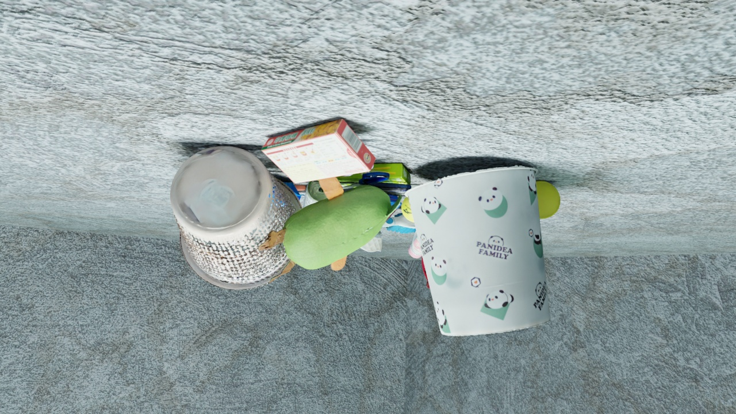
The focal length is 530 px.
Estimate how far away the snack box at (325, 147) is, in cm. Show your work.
Edge pixels: (262, 146), (374, 160)
True size parallel to the image plane ~ 15.6 cm
Size in pixels = sqrt((374 - 262)**2 + (160 - 146)**2) = 113 px
Distance = focal length * true size / size in pixels = 530 * 15.6 / 113 = 73.2 cm
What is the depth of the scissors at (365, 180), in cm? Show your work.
Edge pixels: (307, 184), (410, 184)
True size parallel to the image plane ~ 17.6 cm
Size in pixels = 410 - 307 = 103 px
Distance = focal length * true size / size in pixels = 530 * 17.6 / 103 = 90.6 cm
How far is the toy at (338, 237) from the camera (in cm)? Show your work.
Edge pixels: (289, 259), (400, 200)
True size parallel to the image plane ~ 20.6 cm
Size in pixels = sqrt((400 - 289)**2 + (259 - 200)**2) = 126 px
Distance = focal length * true size / size in pixels = 530 * 20.6 / 126 = 86.7 cm
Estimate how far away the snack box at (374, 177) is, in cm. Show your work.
Edge pixels: (337, 178), (410, 179)
True size parallel to the image plane ~ 12.9 cm
Size in pixels = sqrt((410 - 337)**2 + (179 - 178)**2) = 73 px
Distance = focal length * true size / size in pixels = 530 * 12.9 / 73 = 93.7 cm
